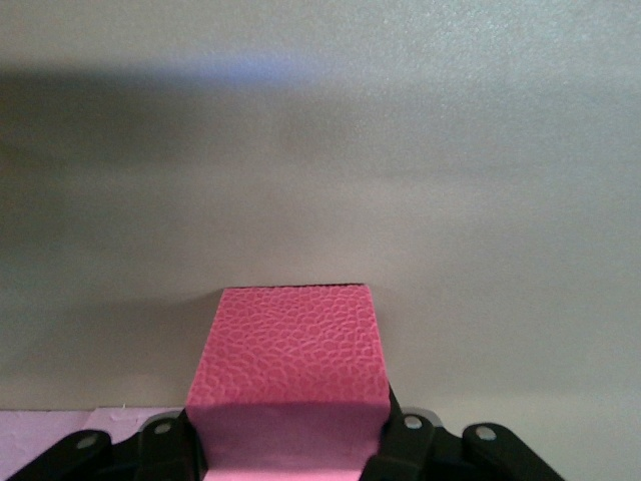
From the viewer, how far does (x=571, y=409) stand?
204 millimetres

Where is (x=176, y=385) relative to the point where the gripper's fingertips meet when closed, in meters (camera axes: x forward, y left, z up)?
(0.020, 0.059, -0.008)

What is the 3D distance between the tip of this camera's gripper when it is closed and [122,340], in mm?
80

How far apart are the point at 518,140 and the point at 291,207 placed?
0.088m

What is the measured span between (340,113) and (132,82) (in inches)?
2.77

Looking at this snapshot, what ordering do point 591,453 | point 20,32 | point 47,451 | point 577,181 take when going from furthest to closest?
1. point 591,453
2. point 577,181
3. point 20,32
4. point 47,451

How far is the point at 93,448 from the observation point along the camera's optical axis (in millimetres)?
101

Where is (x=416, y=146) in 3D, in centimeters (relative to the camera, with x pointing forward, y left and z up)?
(14.2, -3.4, 3.5)

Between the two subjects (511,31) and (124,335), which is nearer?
(511,31)

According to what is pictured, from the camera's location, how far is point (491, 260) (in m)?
0.164

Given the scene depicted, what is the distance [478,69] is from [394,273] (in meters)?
0.082

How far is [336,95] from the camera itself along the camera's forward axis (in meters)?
0.133

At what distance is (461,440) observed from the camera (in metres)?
0.112

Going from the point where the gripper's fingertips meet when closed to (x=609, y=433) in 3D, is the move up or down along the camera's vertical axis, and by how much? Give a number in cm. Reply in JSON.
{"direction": "down", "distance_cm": 4.6}

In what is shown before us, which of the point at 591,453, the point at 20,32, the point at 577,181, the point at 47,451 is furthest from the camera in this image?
the point at 591,453

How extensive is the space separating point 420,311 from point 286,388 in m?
0.080

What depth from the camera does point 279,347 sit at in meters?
0.130

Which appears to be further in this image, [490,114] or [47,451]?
[490,114]

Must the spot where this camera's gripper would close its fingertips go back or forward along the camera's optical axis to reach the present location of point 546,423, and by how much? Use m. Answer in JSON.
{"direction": "forward", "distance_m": 0.044}

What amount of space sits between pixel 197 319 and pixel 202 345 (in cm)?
1.4

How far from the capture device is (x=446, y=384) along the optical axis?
19.2 centimetres

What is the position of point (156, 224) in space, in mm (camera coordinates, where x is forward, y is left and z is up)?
(150, 64, 7)

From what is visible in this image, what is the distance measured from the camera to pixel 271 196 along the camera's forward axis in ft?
0.483

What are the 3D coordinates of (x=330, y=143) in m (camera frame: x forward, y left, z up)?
(0.140, -0.003, 0.035)

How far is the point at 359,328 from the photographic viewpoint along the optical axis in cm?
13.9
